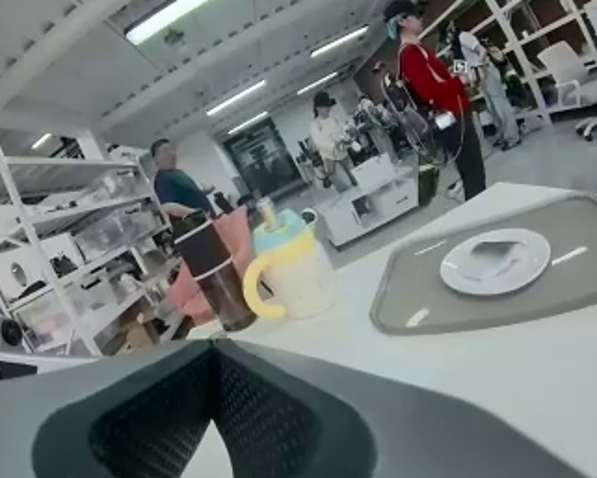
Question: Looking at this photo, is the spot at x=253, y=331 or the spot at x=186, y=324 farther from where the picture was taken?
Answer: the spot at x=186, y=324

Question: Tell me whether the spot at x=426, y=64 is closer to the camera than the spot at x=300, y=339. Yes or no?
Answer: no

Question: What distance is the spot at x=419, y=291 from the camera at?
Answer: 0.40 metres

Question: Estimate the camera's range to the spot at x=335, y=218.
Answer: 3.09 metres

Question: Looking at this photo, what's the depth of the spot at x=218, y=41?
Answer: 2.87 metres

